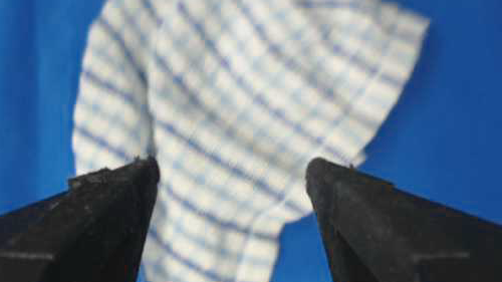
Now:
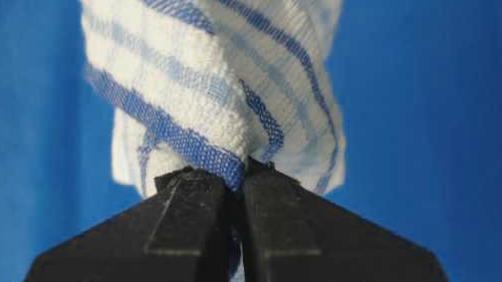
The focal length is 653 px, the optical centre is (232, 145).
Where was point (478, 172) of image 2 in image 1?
[483, 103]
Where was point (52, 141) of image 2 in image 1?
[12, 74]
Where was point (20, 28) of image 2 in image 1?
out of view
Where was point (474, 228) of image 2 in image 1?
[478, 164]
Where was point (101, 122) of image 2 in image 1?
[66, 53]
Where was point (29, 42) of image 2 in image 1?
out of view
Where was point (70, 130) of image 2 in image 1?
[32, 62]
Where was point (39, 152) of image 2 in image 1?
out of view
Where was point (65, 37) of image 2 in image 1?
out of view
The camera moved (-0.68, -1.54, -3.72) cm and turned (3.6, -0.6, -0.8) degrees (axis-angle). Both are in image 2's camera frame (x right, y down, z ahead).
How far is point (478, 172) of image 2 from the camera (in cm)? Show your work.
Same point in image 1: (483, 103)
Lens distortion: small
With the camera's turn undone = (483, 103) rotated by (-3.6, 0.6, 0.8) degrees = (491, 148)
Shift in y = 148 − 172 = -24 px
Pixels from centre = 148 − 145 = 3 px
Depth = (focal length × move down − pixels from centre × move ahead) / shift = (653 × (-1.54) − 3 × (-3.72)) / (-24) = (-1005.62 − (-11.16)) / (-24) = -994.46 / (-24) = 41.4 cm
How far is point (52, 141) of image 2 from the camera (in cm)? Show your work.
Same point in image 1: (12, 74)
Lens distortion: small
With the camera's turn undone = (12, 74) rotated by (-3.6, 0.6, 0.8) degrees = (21, 112)
Shift in x = 21 − 52 = -31 px
Pixels from centre = 21 − 232 = -211 px
Depth = (focal length × move right − pixels from centre × move ahead) / shift = (653 × (-0.68) − (-211) × (-3.72)) / (-31) = (-444.04 − 784.92) / (-31) = -1228.96 / (-31) = 39.6 cm
